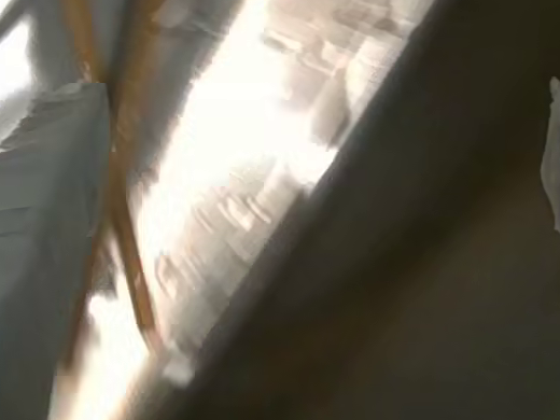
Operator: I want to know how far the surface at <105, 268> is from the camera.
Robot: 0.263 m
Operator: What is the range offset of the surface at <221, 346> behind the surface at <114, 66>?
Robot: 0.058 m
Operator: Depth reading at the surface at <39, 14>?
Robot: 0.213 m
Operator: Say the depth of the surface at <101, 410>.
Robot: 0.293 m
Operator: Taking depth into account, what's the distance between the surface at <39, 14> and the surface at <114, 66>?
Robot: 0.029 m
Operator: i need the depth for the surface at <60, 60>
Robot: 0.222 m
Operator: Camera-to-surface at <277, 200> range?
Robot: 0.270 m
